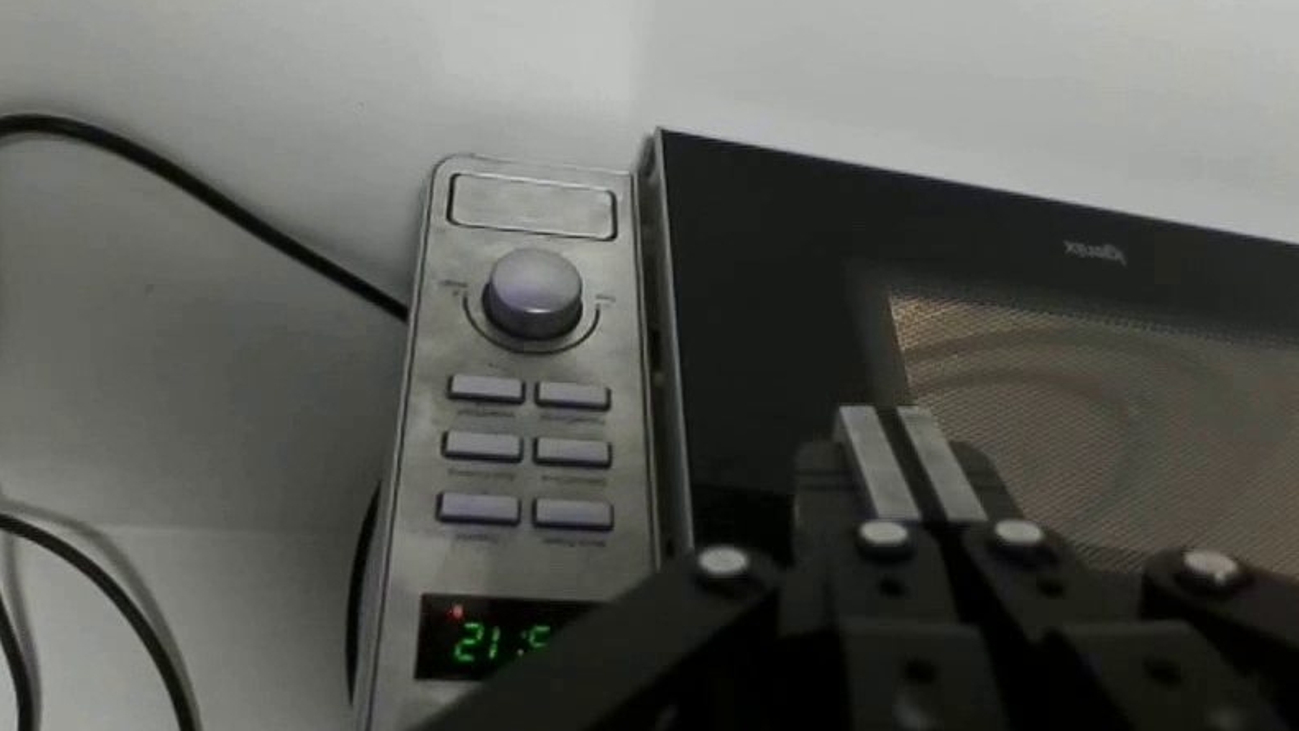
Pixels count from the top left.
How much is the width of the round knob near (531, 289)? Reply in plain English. Best guess: 31 millimetres.
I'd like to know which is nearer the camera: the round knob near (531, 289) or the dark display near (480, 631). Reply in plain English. The dark display sits closer.
